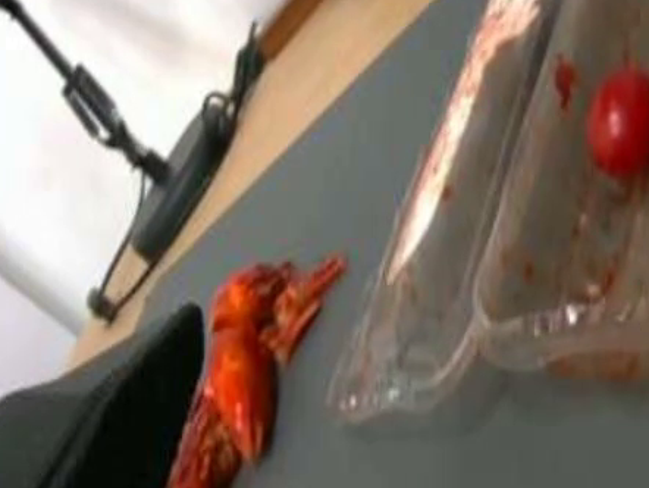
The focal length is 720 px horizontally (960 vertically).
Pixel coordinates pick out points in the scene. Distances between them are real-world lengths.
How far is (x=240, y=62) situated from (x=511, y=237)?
619 millimetres

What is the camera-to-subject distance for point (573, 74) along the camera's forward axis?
21.0 cm

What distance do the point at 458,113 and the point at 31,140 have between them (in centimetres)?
94.0

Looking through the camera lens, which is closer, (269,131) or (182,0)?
(269,131)

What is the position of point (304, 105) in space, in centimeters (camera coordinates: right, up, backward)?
(-1.3, 8.2, -57.7)

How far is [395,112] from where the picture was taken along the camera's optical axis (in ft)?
1.317

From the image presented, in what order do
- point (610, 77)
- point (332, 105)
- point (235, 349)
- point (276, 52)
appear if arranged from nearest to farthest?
point (610, 77)
point (235, 349)
point (332, 105)
point (276, 52)

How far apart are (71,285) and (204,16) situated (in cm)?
58.3

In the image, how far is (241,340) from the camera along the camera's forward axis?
1.140ft

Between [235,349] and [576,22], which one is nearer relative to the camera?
[576,22]

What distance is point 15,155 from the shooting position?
3.672ft

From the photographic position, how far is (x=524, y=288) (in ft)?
0.633

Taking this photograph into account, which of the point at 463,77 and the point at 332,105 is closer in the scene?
the point at 463,77

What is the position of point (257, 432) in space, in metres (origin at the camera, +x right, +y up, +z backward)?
(-0.028, -0.063, -0.320)

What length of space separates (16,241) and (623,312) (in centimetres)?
123.8

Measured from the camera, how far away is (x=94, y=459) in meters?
0.094

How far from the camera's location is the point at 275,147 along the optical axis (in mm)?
586

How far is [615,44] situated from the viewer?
21.4cm

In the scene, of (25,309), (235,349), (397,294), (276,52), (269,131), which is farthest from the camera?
(25,309)

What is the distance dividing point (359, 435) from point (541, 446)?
94mm

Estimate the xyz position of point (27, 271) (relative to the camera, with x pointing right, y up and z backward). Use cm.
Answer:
(-50.1, -3.8, -131.0)

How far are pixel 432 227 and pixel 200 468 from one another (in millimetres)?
141

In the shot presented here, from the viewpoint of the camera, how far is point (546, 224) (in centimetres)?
19.8
